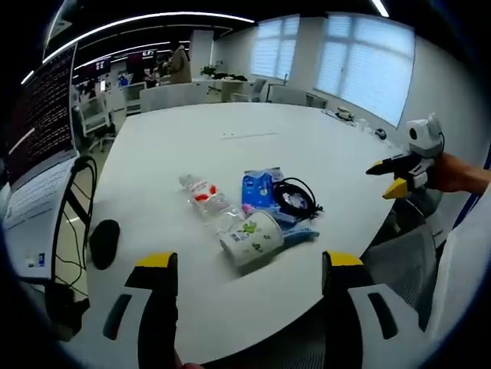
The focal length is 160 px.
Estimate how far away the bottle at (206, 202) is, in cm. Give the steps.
True span ≈ 5.6 cm
Edge pixels: (198, 212), (219, 190)
Span in pixels = sqrt((219 - 198)^2 + (212 - 190)^2) = 30 px
Depth = focal length * true span / span in pixels = 160 * 5.6 / 30 = 29.9 cm
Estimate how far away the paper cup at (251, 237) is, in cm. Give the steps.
True span ≈ 6.0 cm
Edge pixels: (241, 222), (263, 255)
Span in pixels = sqrt((263 - 241)^2 + (255 - 222)^2) = 40 px
Depth = focal length * true span / span in pixels = 160 * 6.0 / 40 = 24.0 cm
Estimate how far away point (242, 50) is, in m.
3.75
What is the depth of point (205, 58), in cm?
425.9
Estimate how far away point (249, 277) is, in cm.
22.4
